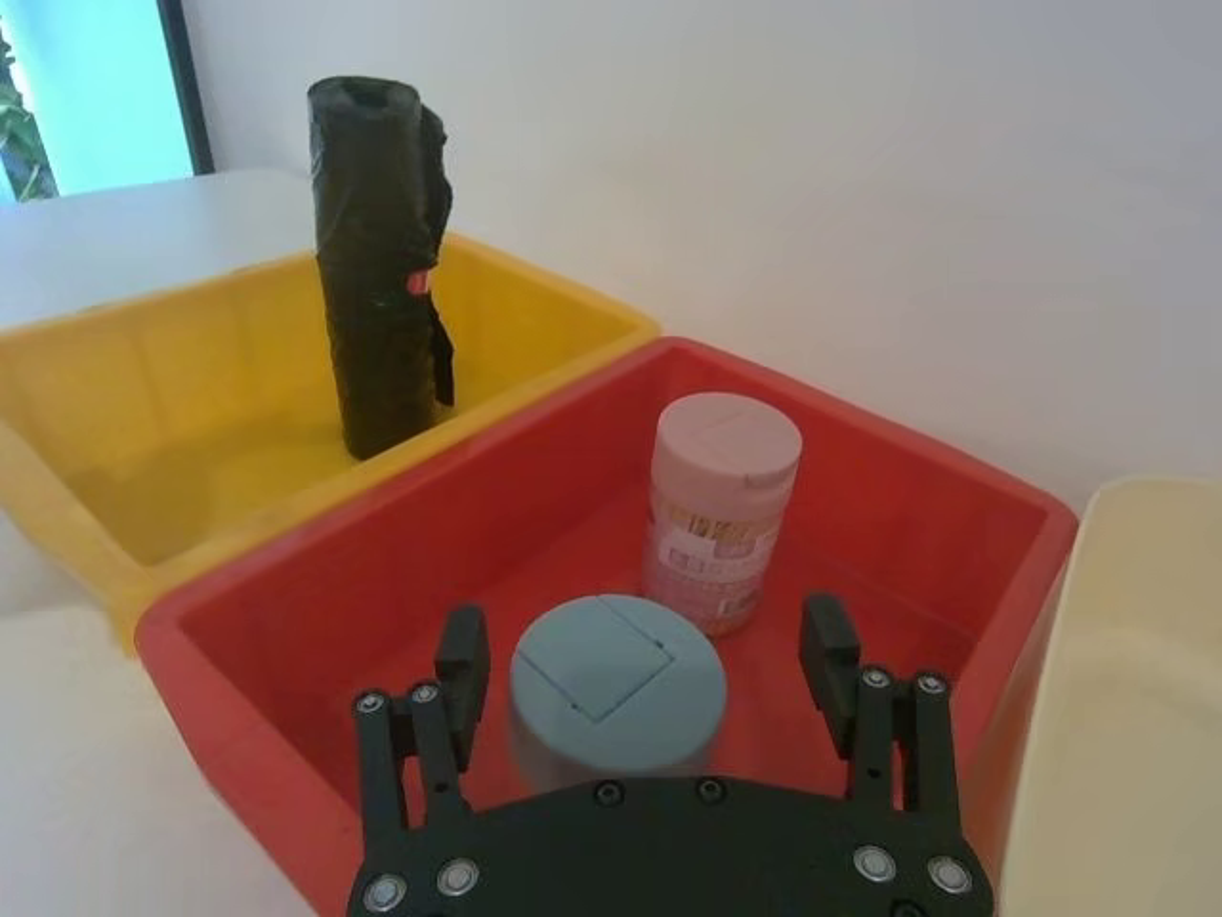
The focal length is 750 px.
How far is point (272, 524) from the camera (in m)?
0.218
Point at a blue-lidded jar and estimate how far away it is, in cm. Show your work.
Position in the image: (615, 688)
Edge pixels: (510, 684), (724, 684)
Apparent span = 724 - 510 = 214 px
Real span ~ 4.8 cm
Distance = focal length * real span / apparent span = 750 * 4.8 / 214 = 16.8 cm
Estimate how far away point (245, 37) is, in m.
0.678
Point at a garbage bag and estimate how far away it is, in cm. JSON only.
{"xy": [380, 258], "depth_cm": 29.8}
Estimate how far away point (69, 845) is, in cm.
21.2
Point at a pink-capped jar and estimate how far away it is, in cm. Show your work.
Position in the image: (718, 507)
Edge pixels: (650, 498), (780, 527)
Apparent span = sqrt((780 - 650)**2 + (527 - 498)**2) = 133 px
Real span ~ 4.6 cm
Distance = focal length * real span / apparent span = 750 * 4.6 / 133 = 25.9 cm
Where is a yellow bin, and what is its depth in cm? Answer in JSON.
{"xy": [172, 411], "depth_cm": 35.0}
